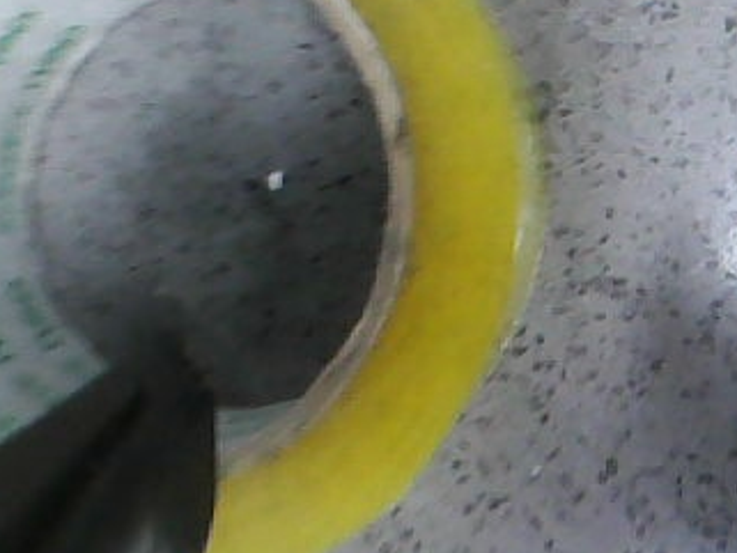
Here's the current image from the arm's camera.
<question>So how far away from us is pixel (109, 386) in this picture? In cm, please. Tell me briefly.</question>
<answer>About 10.5 centimetres from the camera.</answer>
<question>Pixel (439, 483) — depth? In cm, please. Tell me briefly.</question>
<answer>19.9 centimetres or so.</answer>
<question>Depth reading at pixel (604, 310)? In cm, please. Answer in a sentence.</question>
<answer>Its depth is about 19.1 centimetres.</answer>
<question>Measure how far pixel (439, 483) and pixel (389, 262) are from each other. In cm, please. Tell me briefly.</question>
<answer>About 6.3 centimetres apart.</answer>
